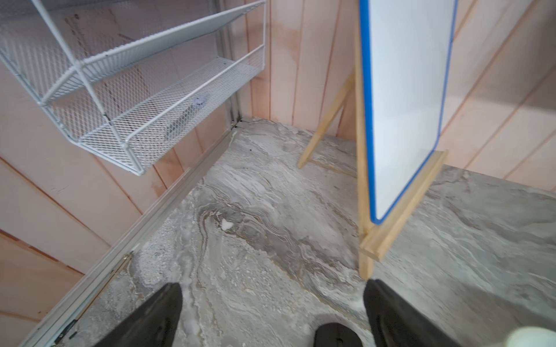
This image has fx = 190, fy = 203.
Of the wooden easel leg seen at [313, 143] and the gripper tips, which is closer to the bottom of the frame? The gripper tips are closer to the bottom edge than the wooden easel leg seen at [313, 143].
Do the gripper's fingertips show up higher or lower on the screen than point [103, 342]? The gripper's fingertips are higher in the frame.
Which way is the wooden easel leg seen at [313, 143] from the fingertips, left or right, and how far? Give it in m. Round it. 0.07 meters to the right.
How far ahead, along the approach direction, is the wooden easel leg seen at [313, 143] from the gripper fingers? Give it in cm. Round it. Around 26 centimeters to go.
